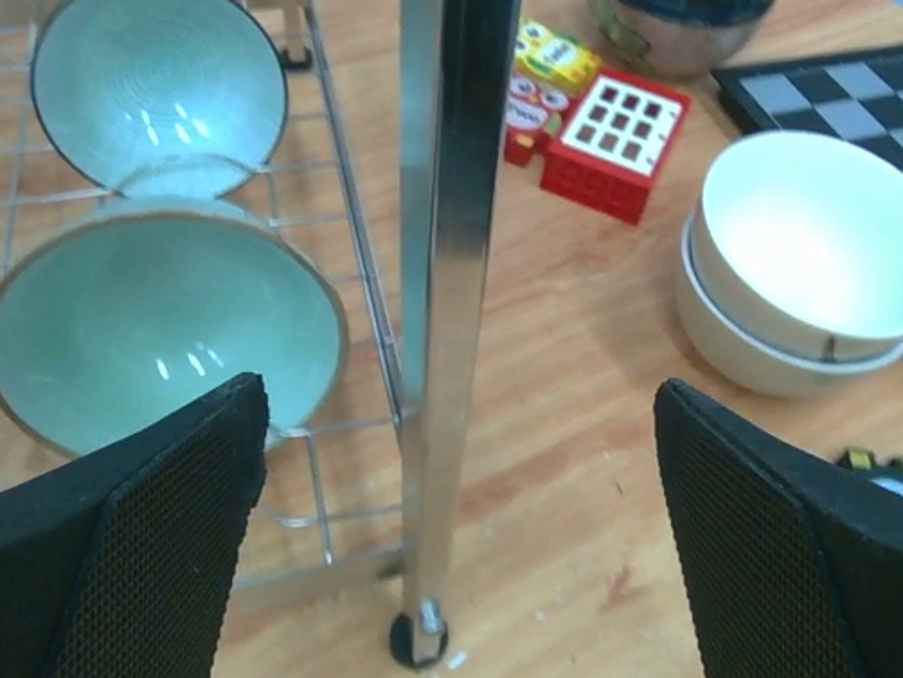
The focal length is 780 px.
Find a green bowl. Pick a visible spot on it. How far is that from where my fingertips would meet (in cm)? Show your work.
Where the fingertips would meet: at (459, 394), depth: about 14.9 cm
Green bowl: at (155, 63), depth: about 36.6 cm
Forward = object depth - fingertip depth = 36.6 - 14.9 = 21.7 cm
Right of the fingertips: about -14.5 cm
Down from the fingertips: about -12.9 cm
Straight-line distance = sqrt(forward^2 + right^2 + down^2) = sqrt(21.7^2 + (-14.5)^2 + (-12.9)^2) = 29.1 cm
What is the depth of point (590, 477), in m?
0.36
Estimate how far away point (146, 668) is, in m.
0.09
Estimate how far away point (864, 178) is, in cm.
36.9
